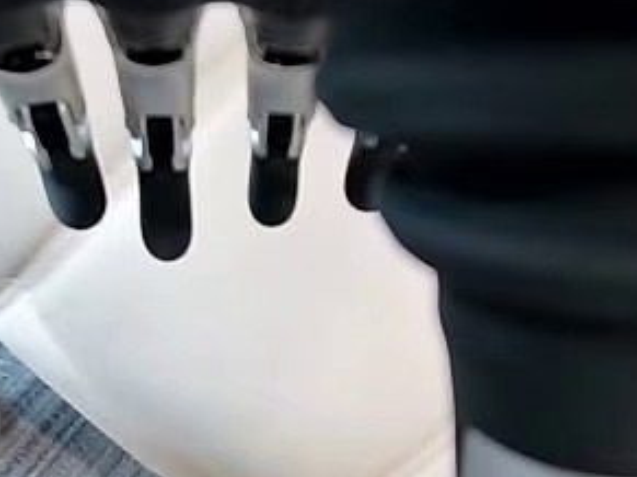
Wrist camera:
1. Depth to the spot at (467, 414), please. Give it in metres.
Approximately 0.080 metres
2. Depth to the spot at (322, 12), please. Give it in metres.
Approximately 0.072 metres
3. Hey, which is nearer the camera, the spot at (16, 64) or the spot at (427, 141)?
The spot at (427, 141)
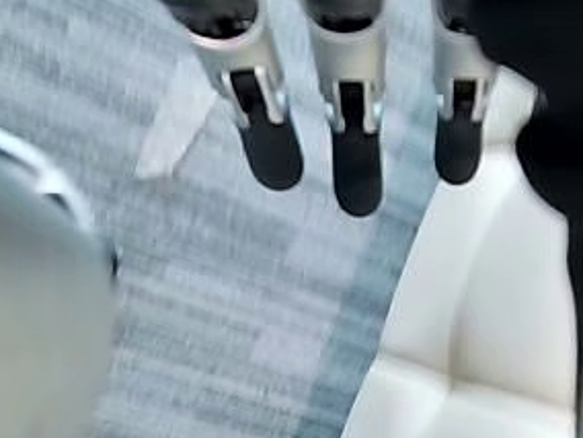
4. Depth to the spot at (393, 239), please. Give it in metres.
Approximately 0.663 metres
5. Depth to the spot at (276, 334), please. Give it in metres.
Approximately 0.628 metres
